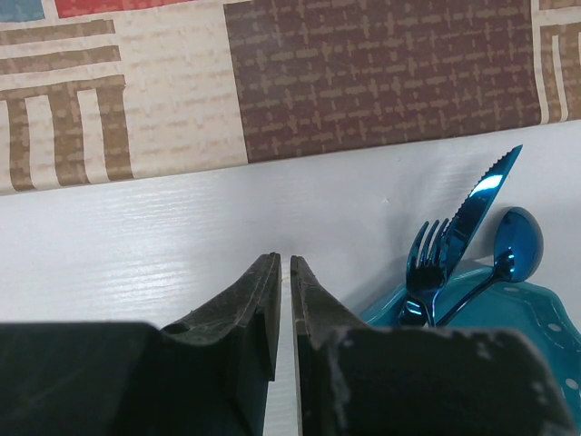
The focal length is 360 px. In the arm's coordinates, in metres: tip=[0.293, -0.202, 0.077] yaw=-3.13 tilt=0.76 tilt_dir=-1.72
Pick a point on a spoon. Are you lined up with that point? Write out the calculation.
Spoon: pixel (519, 235)
Where the gripper would land if lowered vertically: (267, 236)
Gap right in the image ~ 0.161 m
Gap up in the image ~ -0.002 m
Image right, in the arm's axes = (cos(yaw), sin(yaw)) = (cos(-3.13), sin(-3.13)) = (-1.000, -0.012)
Image up, in the arm's axes = (-sin(yaw), cos(yaw)) = (0.012, -1.000)
Move = gap right * image right + gap up * image up = 0.161 * (-1.000, -0.012) + (-0.002) * (0.012, -1.000) = (-0.161, 0.000) m
Goal = tip + move = (0.293, -0.202) + (-0.161, 0.000) = (0.132, -0.202) m
Distance to move = sqrt((-0.161)**2 + 0.000**2) = 0.161 m
Lined up (within 0.02 m)? 0.161 >= 0.02, so no
